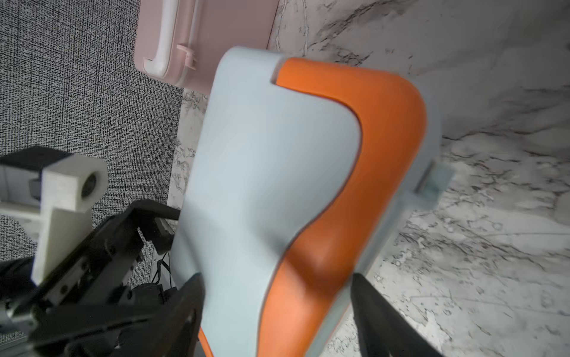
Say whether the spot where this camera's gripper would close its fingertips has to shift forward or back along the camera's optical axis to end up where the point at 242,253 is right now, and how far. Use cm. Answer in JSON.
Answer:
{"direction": "forward", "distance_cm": 3.5}

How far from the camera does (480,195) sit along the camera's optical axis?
0.547 feet

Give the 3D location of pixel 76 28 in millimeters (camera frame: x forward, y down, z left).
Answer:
(450, -305, 455)

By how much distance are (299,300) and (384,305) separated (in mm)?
42

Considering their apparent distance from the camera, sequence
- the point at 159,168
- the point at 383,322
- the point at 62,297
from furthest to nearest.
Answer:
the point at 159,168, the point at 62,297, the point at 383,322

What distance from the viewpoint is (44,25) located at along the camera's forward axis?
0.42 meters

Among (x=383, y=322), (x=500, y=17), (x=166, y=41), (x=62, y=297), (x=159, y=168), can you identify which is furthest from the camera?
(x=159, y=168)

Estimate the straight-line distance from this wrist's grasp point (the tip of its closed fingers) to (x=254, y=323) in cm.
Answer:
4.5

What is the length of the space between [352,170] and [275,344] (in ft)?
0.32

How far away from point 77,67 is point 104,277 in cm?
53.8

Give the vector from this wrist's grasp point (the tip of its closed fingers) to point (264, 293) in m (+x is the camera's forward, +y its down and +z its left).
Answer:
(0.021, 0.015, 0.008)

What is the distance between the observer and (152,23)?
0.883ft

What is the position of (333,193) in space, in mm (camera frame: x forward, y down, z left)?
(92, 9, -26)

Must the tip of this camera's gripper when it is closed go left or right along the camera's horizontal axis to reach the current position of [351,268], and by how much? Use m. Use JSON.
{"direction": "right", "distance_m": 0.033}

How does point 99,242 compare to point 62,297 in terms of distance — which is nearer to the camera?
point 62,297

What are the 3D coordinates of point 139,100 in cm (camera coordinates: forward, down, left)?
(56.7, -19.4, 39.4)

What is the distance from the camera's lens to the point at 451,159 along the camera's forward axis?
17.9cm

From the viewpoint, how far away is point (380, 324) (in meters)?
0.07

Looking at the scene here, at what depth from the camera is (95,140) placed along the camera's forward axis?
522 mm

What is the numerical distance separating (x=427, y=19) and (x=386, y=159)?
0.21m

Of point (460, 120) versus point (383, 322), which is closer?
point (383, 322)

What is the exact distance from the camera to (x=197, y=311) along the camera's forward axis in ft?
0.29

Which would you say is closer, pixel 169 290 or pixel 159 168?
pixel 169 290

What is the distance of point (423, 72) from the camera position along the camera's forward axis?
197 millimetres

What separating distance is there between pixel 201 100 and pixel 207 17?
264 mm

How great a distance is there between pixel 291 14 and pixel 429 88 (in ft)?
0.78

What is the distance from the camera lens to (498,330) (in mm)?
157
